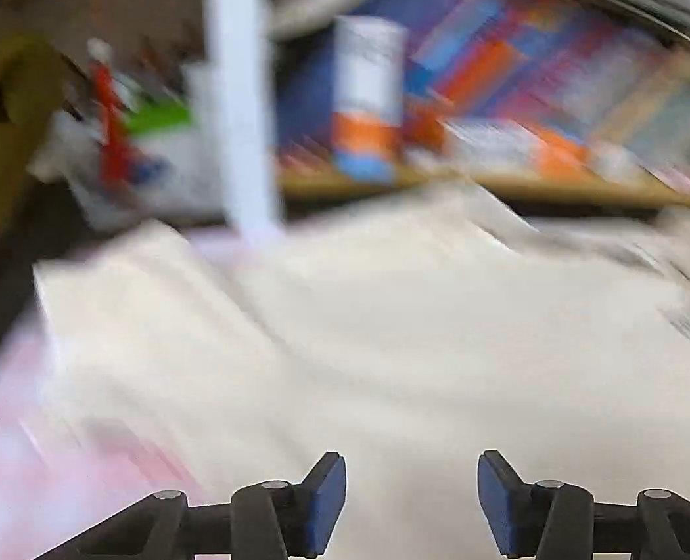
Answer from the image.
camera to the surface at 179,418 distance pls About 24.5 cm.
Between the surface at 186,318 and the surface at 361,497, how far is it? About 18.2 cm.
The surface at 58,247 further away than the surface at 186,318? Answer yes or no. Yes.
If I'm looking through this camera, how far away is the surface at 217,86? About 38.1 cm.
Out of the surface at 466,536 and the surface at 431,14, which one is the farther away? The surface at 431,14.
